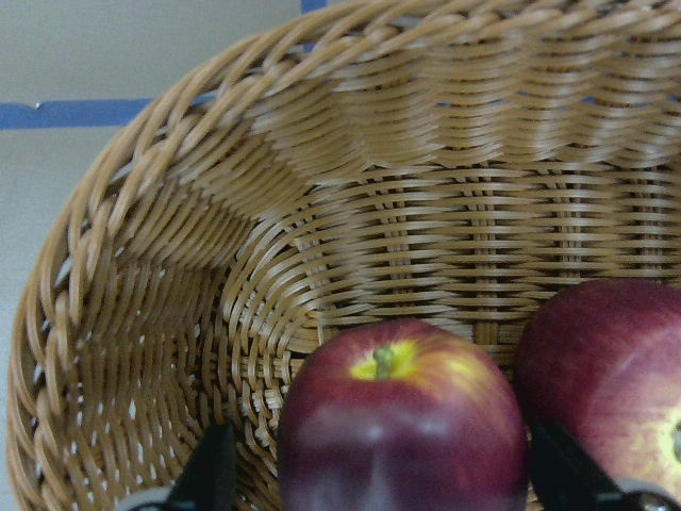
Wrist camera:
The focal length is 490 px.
Q: Looking at the wrist camera feed, what's the up/down separation between the apple at (400,419) and the gripper's pointing line (mm)?
A: Up 20 millimeters
